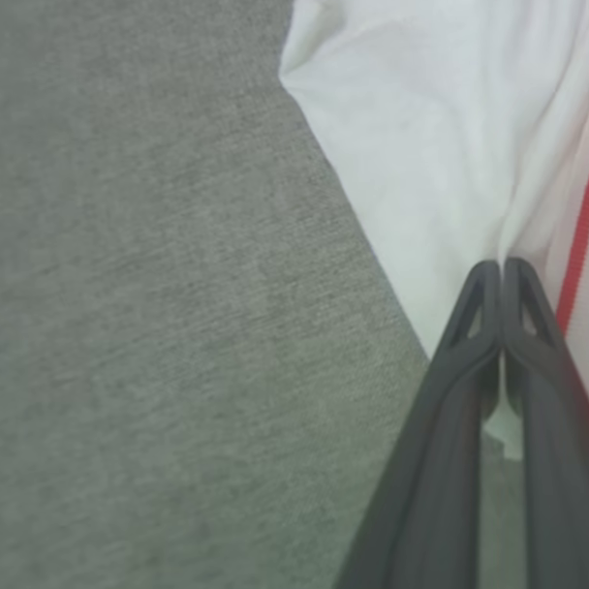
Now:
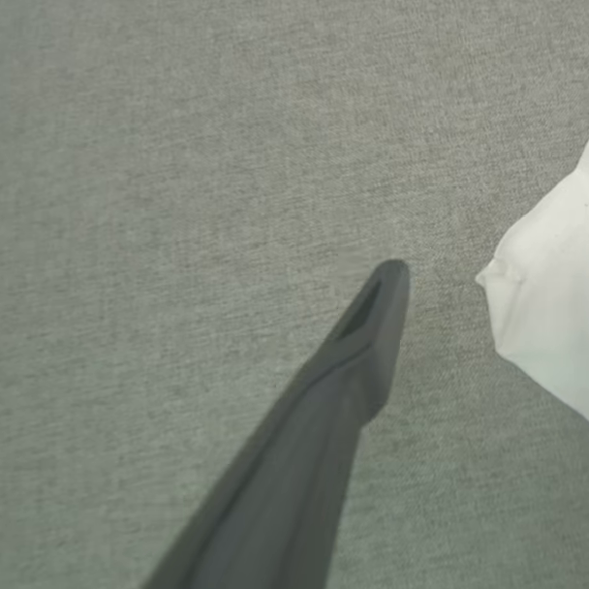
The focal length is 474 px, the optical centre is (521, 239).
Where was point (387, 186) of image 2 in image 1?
[194, 172]
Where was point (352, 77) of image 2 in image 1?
[147, 44]
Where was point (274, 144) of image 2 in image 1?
[62, 144]
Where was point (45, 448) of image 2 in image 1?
out of view
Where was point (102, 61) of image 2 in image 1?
out of view
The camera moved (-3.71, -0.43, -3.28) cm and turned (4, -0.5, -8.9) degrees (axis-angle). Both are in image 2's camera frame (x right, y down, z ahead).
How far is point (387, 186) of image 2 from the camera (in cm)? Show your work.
In image 1: (194, 172)
Lens distortion: too large to triangulate
Depth by eye ≈ 15.7 cm
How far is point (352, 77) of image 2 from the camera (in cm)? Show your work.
In image 1: (147, 44)
Lens distortion: too large to triangulate
Depth by eye ≈ 17.2 cm
